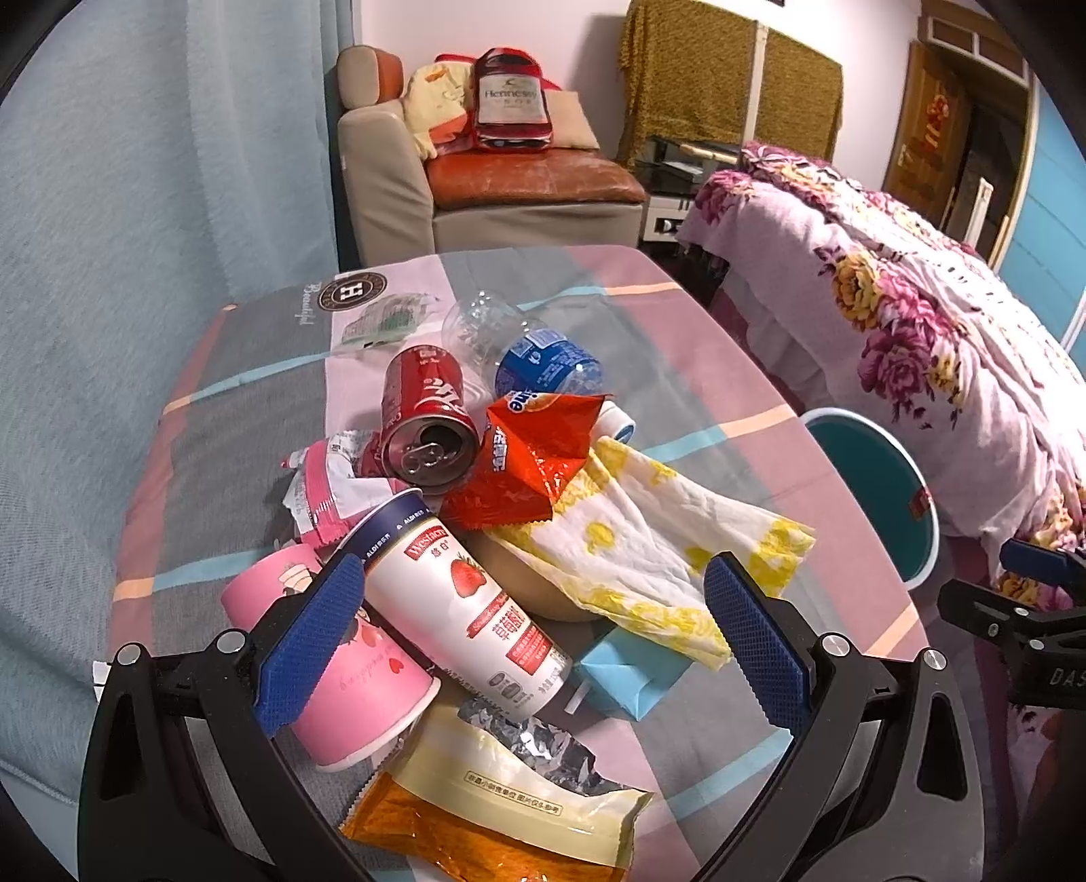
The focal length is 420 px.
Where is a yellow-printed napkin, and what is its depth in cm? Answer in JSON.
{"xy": [652, 543], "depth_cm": 18.7}
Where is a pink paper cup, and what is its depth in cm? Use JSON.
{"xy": [340, 672], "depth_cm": 12.7}
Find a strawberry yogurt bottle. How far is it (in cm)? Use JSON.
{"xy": [469, 598], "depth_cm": 16.2}
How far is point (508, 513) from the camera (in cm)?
18.3
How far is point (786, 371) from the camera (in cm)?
63.8
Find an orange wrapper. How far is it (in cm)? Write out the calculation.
Location: (537, 462)
Endpoints: (492, 528), (557, 393)
Apparent size = √((557 − 492)² + (528 − 393)²) = 150 px
Actual size ≈ 7.2 cm
Depth = focal length × actual size ÷ apparent size = 420 × 7.2 ÷ 150 = 20.2 cm
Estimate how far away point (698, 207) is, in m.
0.770
